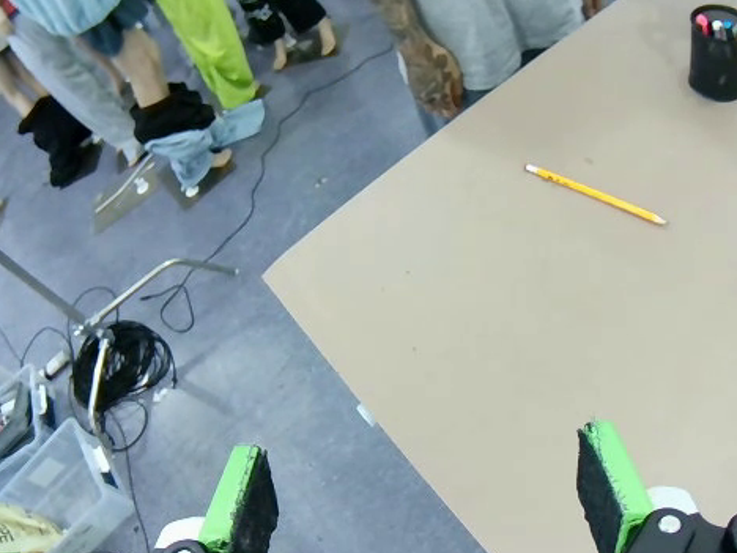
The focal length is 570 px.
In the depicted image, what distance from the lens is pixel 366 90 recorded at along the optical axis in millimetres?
2332

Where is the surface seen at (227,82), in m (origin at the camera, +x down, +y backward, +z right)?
(-0.859, -2.393, -0.631)

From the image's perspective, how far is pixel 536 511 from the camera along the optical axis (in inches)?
17.47

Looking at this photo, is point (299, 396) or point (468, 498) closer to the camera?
point (468, 498)

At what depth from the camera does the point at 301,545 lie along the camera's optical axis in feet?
4.537

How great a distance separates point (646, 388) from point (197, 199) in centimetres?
212.1

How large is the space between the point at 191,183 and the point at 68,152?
42.50 inches

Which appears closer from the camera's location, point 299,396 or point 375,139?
point 299,396

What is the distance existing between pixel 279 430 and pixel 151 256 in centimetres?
103.2

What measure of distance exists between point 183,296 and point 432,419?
1.677 metres

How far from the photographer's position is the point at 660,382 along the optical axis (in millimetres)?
463

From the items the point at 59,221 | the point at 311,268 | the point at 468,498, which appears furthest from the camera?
the point at 59,221

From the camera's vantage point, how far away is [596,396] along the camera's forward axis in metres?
0.479

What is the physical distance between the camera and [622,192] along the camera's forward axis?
0.582 meters

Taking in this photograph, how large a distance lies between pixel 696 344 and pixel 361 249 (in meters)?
0.380

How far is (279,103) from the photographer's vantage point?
2488 mm

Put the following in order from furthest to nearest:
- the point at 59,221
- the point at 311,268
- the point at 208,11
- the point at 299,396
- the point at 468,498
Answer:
the point at 59,221
the point at 208,11
the point at 299,396
the point at 311,268
the point at 468,498

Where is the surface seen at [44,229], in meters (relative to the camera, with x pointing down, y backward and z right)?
(-0.258, -2.705, -1.725)

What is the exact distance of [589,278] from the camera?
54.4 cm

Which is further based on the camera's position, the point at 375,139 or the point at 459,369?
the point at 375,139

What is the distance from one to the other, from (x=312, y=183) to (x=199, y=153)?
20.21 inches

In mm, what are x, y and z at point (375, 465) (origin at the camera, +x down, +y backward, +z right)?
(495, -1444, 16)

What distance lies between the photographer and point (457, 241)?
622 millimetres
